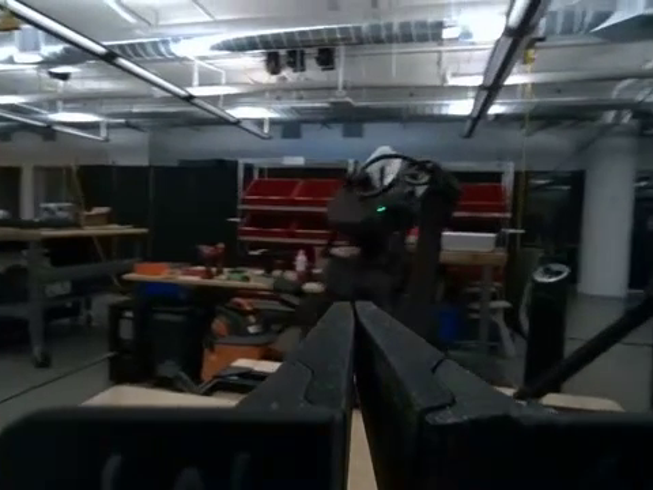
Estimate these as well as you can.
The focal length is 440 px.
Of pixel column 174, row 40 and pixel column 538, row 128, the lower depth value goes to pixel column 174, row 40.
Judging by eye, pixel column 329, row 42 is 11.5 ft from the camera.
Straight-line distance, pixel column 595, row 238 to pixel column 531, row 66: 6.2 ft.
In the real scene, pixel column 256, row 270 and pixel column 538, row 128 are separated by 10.9 ft, point to point.
